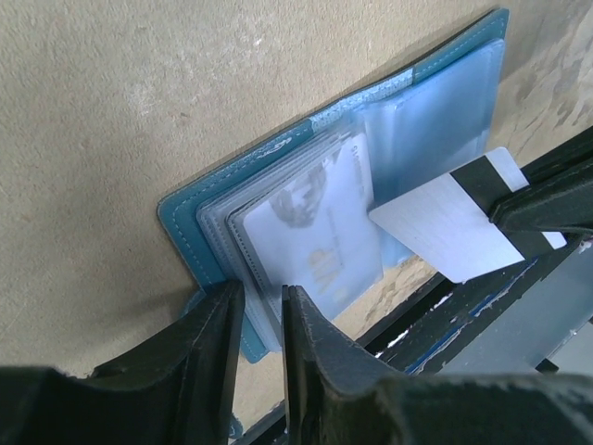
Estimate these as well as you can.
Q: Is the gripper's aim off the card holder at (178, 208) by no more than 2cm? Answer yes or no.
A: no
